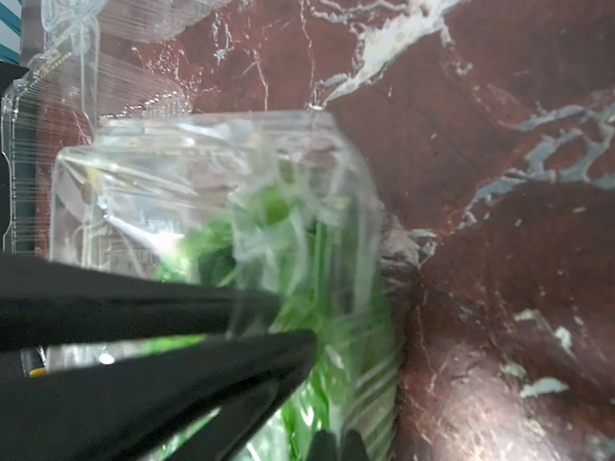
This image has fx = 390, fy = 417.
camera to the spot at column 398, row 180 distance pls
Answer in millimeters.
132 mm
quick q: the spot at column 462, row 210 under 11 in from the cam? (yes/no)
yes
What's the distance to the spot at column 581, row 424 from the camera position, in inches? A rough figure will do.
4 in
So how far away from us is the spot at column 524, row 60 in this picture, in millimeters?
104 mm
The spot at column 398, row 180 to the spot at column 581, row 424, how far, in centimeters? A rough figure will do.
8 cm
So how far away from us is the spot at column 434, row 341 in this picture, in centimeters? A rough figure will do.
12 cm
